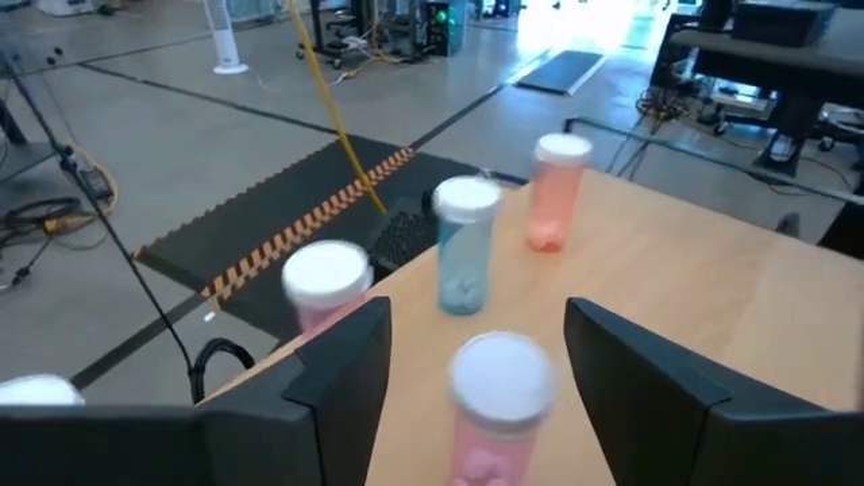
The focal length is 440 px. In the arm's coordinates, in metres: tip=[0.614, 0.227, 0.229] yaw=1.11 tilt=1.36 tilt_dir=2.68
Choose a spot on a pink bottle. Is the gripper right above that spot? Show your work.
Pink bottle: at (493, 413)
Spot straight below the gripper: (473, 351)
Offset right in the picture: about 0.004 m
Offset up in the picture: about -0.018 m
Picture right, in the arm's axes = (cos(yaw), sin(yaw)) = (cos(1.11), sin(1.11)) = (0.445, 0.896)
Picture up, in the arm's axes = (-sin(yaw), cos(yaw)) = (-0.896, 0.445)
Move = offset right * picture right + offset up * picture up = 0.004 * (0.445, 0.896) + (-0.018) * (-0.896, 0.445) = (0.018, -0.004) m
New position = tip + move = (0.614, 0.227) + (0.018, -0.004) = (0.632, 0.223) m
Distance to move = sqrt(0.018^2 + (-0.004)^2) = 0.018 m
Lined up (within 0.02 m)? 0.018 < 0.02, so yes
